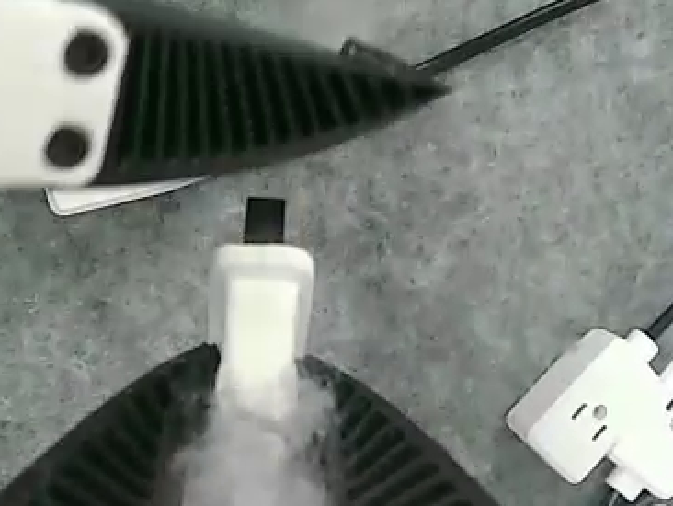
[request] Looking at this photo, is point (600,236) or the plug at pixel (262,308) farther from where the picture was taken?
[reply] point (600,236)
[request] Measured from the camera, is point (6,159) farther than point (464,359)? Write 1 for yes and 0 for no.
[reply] 0
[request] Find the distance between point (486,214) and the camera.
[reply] 282 millimetres
